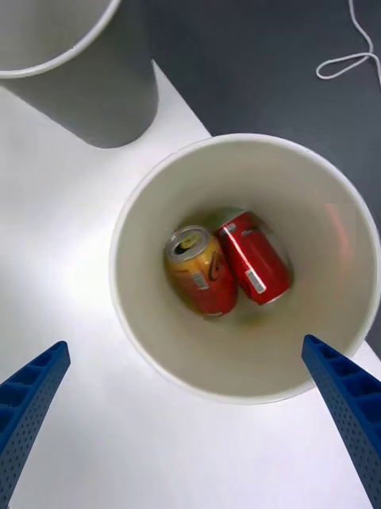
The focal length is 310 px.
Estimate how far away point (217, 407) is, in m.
0.467
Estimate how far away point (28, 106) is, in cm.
54.3
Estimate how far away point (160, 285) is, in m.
0.360
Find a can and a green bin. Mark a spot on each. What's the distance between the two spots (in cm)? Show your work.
Can: at (199, 272), depth ≈ 35.8 cm
Green bin: at (134, 319), depth ≈ 26.5 cm
Gap across the image ≈ 6.8 cm
Depth gap = 35.8 − 26.5 = 9.3 cm
Straight-line distance = √(gap across the image² + depth gap²) = √(6.8² + 9.3²) = 11.5 cm
